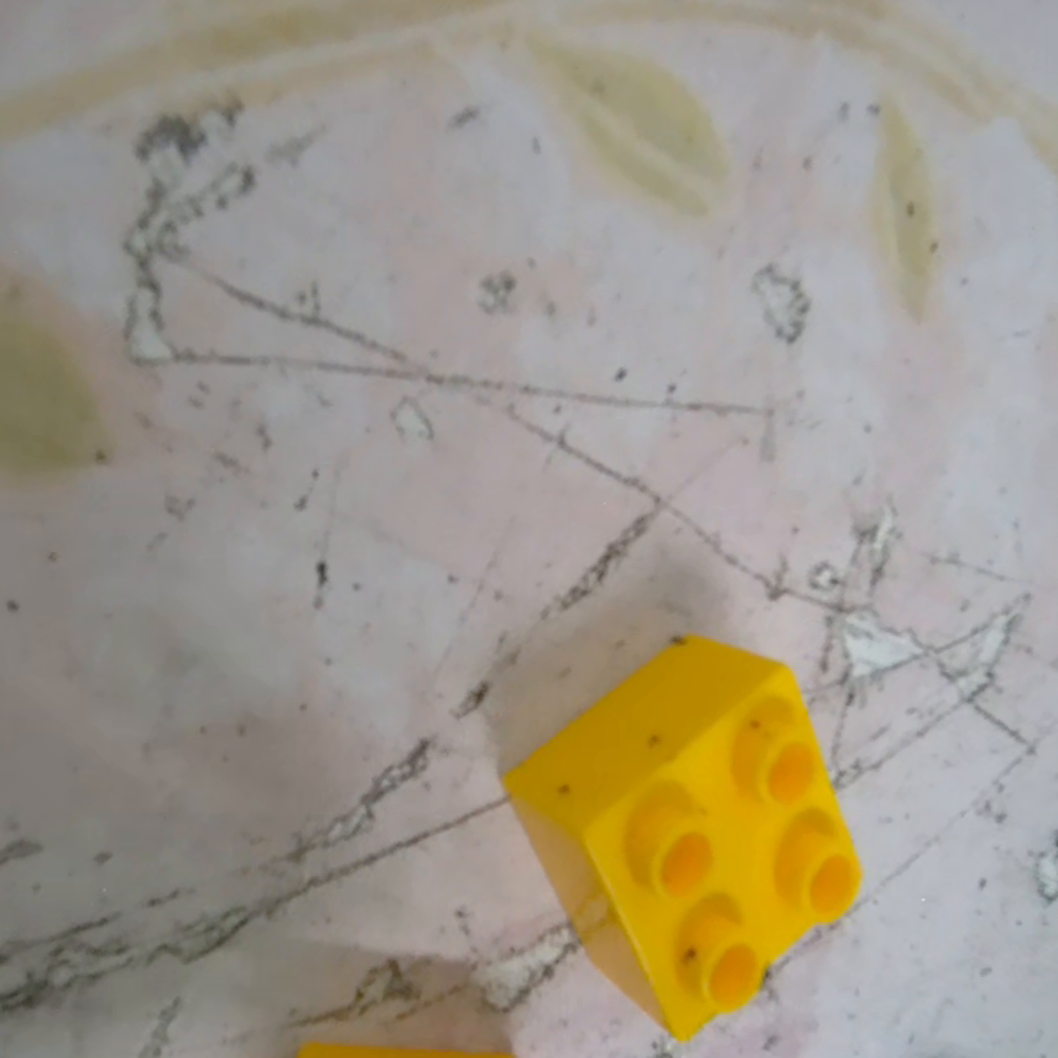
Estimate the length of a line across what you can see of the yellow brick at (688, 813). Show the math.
Physical size ≈ 3.6 cm
Edge pixels: (601, 701), (791, 945)
Size in the image = sqrt((791 - 601)^2 + (945 - 701)^2) = 309 px
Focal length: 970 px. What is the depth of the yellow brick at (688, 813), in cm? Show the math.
Depth = focal length * physical size / size in the image = 970 * 3.6 / 309 = 11.3 cm
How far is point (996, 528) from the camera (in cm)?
14.8
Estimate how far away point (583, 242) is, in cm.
11.2
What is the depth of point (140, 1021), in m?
0.108
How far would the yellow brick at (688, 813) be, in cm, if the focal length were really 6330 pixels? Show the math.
Depth = focal length * physical size / size in the image = 6330 * 3.6 / 309 = 73.7 cm
